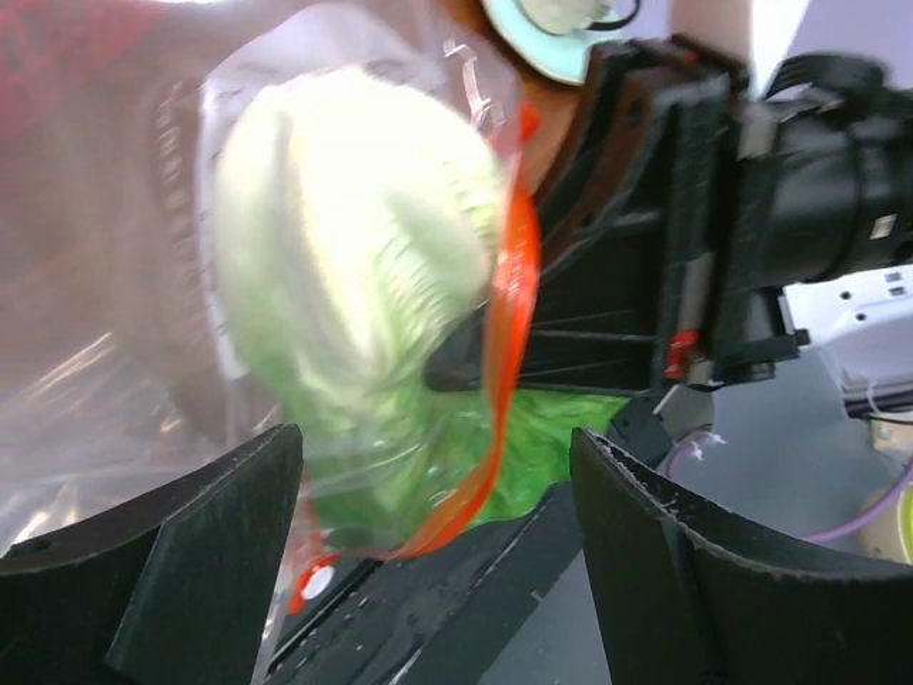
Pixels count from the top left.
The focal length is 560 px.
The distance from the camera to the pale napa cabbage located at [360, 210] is 5.8 in.
